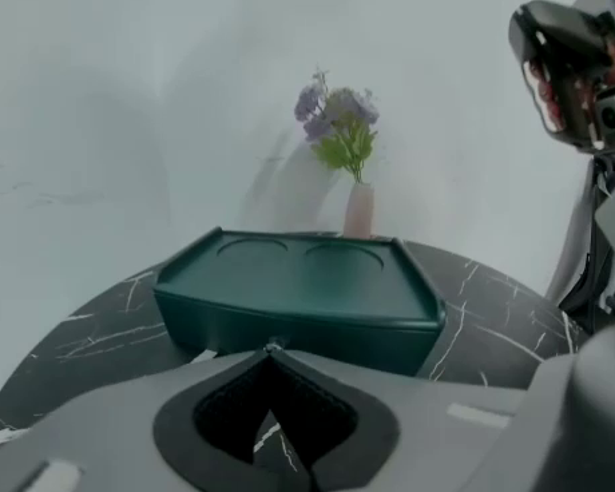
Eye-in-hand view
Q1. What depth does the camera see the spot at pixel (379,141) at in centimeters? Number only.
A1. 43.0

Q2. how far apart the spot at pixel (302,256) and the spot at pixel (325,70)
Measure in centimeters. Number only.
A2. 41.3

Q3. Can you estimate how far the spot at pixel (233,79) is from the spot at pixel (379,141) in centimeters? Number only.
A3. 35.0

